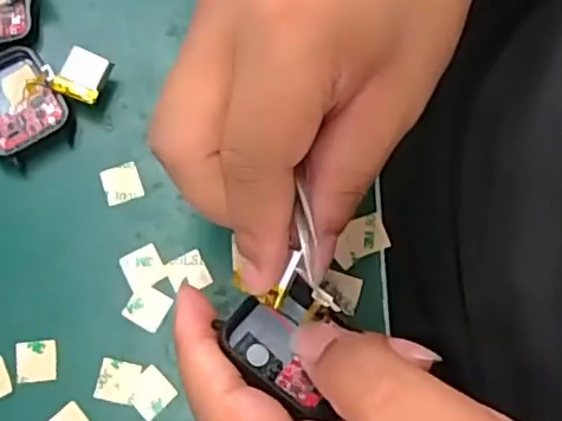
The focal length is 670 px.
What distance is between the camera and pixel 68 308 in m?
0.260

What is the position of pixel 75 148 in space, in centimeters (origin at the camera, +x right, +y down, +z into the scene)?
(-8.7, -2.6, 27.8)

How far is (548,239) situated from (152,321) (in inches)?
5.91

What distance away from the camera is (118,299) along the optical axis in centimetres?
26.3

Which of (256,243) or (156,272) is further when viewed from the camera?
(156,272)

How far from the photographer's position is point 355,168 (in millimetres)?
210

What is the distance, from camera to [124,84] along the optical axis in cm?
28.8

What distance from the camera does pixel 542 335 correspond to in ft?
0.819

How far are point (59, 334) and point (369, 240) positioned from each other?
5.06 inches

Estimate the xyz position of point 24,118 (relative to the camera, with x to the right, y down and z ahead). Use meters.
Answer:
(-0.106, -0.038, 0.270)

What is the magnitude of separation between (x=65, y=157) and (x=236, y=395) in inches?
5.30

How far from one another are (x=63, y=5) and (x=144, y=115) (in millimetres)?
69

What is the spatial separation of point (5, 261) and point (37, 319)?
0.090ft

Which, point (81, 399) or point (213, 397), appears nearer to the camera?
point (213, 397)

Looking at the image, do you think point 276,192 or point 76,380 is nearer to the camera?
point 276,192

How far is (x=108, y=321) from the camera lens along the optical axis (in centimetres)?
26.0

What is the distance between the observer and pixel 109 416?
9.94 inches

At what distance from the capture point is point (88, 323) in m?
0.260

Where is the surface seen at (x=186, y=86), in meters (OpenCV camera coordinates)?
(-0.028, -0.036, 0.195)

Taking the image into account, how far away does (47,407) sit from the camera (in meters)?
0.251
